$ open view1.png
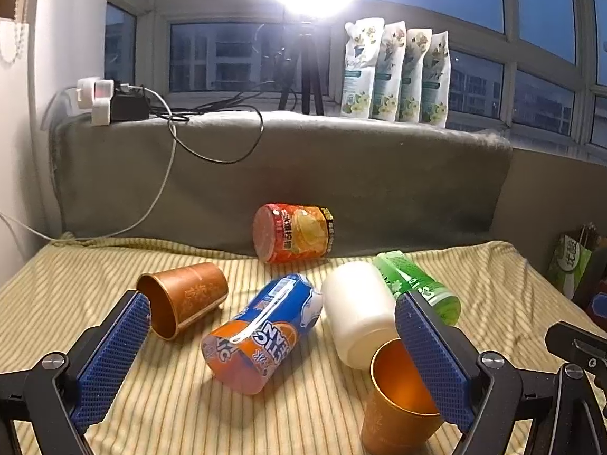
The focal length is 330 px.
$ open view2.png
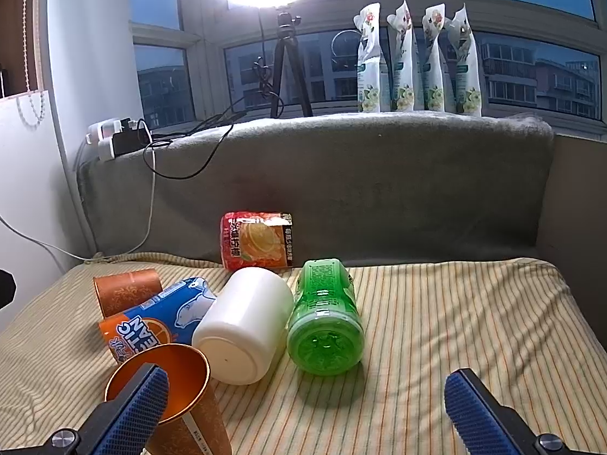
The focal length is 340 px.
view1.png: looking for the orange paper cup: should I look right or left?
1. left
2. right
2
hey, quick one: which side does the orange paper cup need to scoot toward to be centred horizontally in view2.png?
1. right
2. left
1
